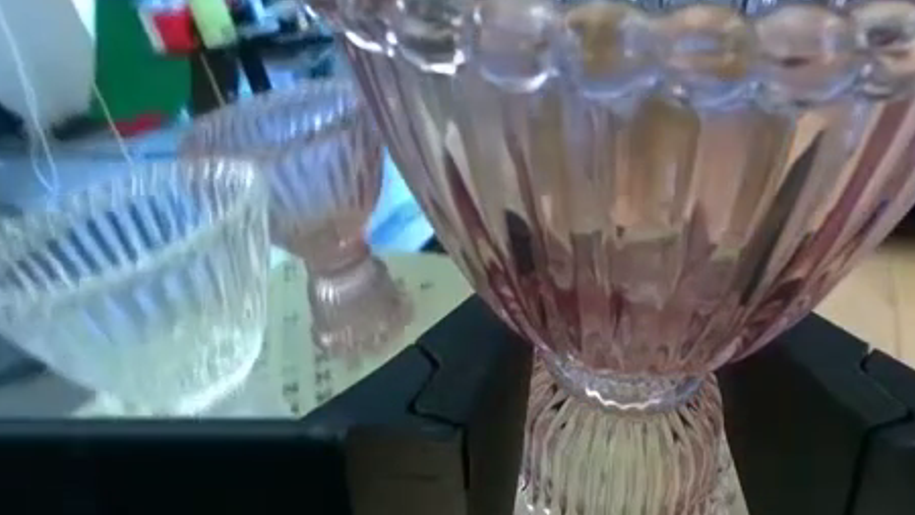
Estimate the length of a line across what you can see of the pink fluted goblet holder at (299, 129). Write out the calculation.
Actual size ≈ 10.0 cm
Opposite edges: (253, 97), (407, 317)
Apparent size = √((407 − 253)² + (317 − 97)²) = 269 px
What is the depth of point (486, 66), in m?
0.053
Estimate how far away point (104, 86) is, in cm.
391.1
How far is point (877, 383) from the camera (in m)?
0.066
